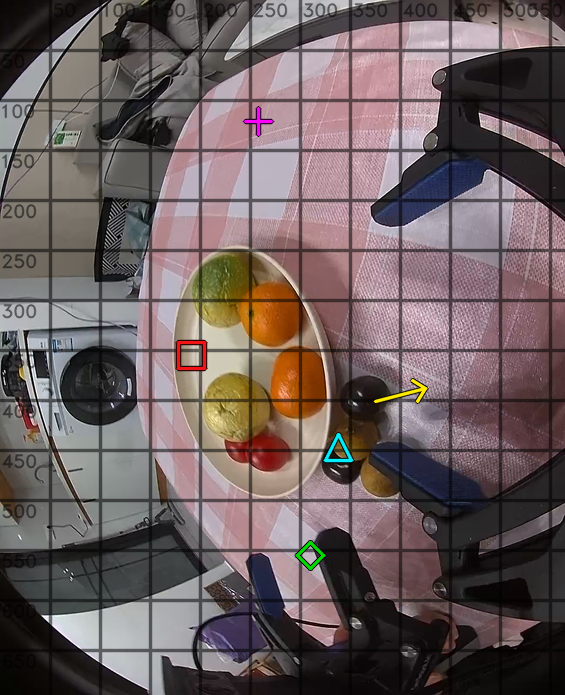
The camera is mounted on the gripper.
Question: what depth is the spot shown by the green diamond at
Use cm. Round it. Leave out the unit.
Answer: 19

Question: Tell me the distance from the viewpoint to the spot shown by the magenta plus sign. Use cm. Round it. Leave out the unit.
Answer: 20

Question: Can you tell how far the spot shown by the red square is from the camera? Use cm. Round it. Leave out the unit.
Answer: 26

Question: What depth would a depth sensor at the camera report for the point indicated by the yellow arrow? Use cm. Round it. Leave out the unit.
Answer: 13

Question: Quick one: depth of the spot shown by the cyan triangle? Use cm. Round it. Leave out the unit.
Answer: 13

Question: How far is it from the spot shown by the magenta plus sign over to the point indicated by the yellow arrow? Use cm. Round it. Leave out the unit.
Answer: 27

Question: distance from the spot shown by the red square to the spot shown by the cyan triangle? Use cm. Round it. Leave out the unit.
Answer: 19

